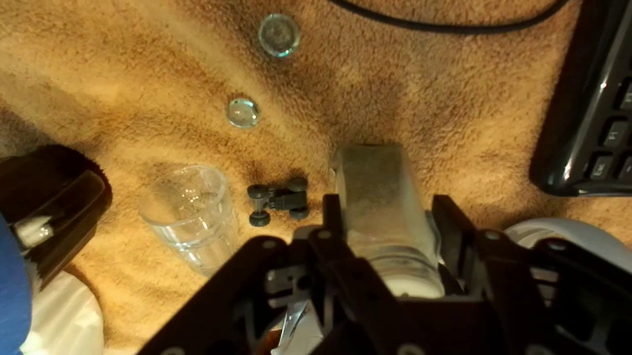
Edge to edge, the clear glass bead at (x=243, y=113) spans 1.9 cm.
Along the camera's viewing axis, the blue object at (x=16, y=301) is 16.4 cm out.
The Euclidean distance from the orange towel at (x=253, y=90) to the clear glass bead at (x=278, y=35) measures 3.4 cm.
